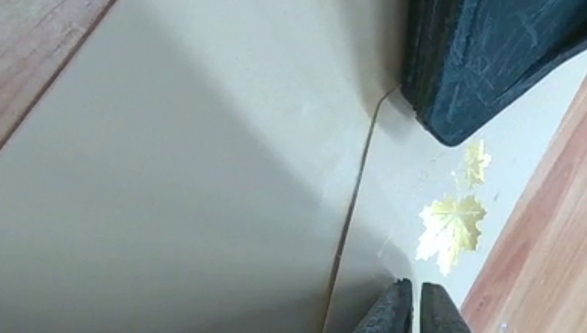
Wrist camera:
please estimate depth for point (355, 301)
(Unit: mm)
142 millimeters
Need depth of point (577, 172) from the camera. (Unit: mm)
192 millimeters
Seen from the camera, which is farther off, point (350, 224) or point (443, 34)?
Point (350, 224)
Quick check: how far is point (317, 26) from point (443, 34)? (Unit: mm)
23 millimeters
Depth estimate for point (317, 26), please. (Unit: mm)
125 millimeters
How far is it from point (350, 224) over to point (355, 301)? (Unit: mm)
18 millimeters
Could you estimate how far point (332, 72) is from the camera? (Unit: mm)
128 millimeters
